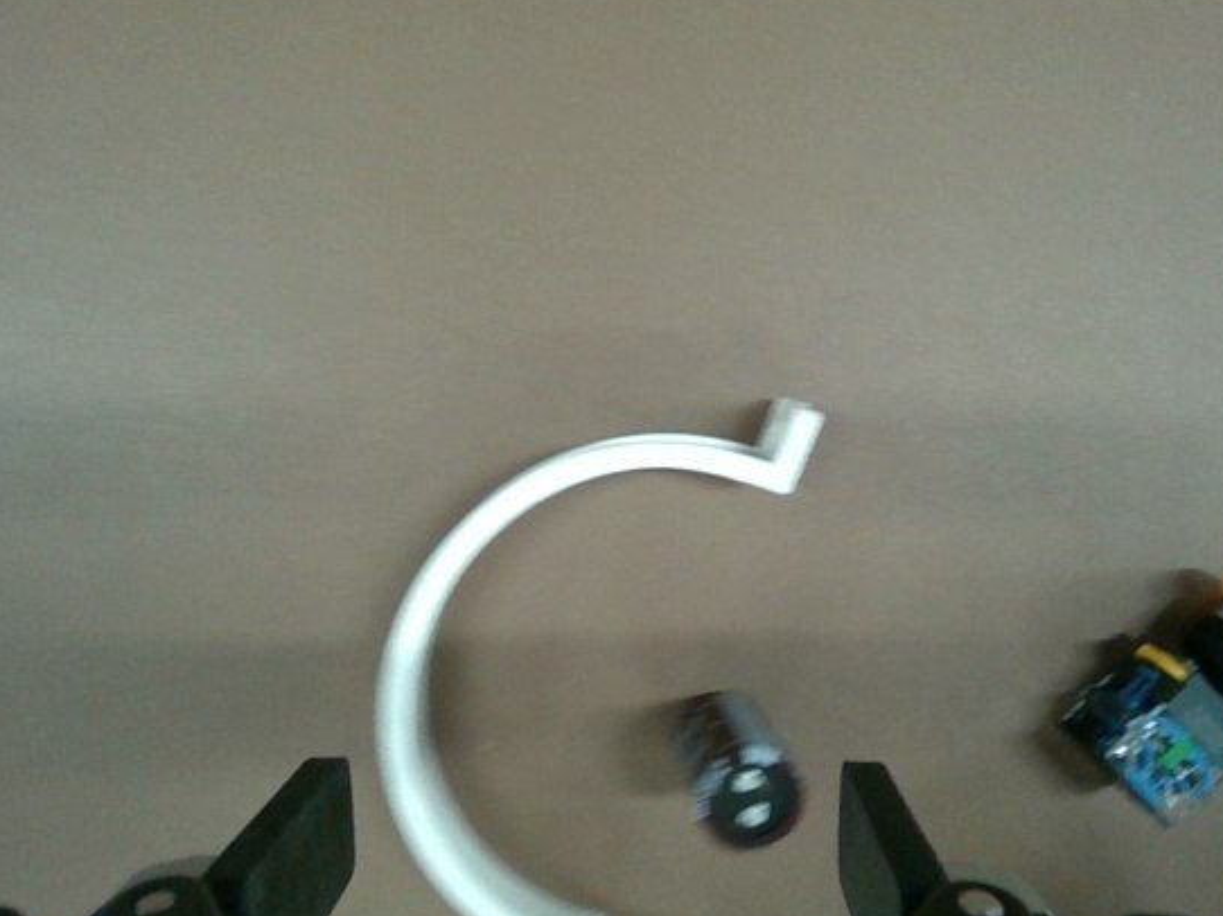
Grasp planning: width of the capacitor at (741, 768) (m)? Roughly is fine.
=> 0.03 m
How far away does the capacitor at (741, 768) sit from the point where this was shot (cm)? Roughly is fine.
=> 23 cm
